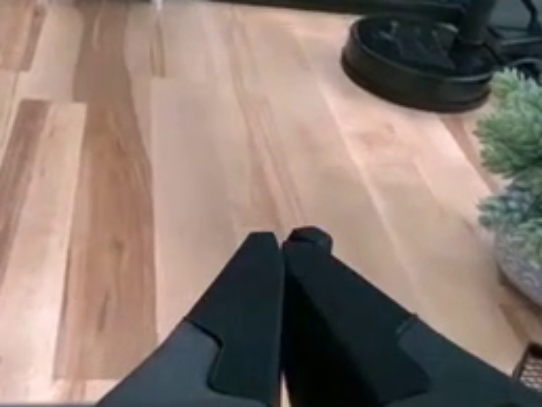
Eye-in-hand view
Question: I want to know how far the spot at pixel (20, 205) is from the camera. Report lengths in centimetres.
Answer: approximately 35.6 cm

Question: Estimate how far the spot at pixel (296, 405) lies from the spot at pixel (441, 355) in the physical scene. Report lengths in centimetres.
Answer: approximately 3.1 cm

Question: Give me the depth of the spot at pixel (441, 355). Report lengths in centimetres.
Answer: approximately 6.8 cm

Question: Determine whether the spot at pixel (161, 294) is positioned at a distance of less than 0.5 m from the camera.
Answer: yep

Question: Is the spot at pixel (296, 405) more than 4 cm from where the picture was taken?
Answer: yep

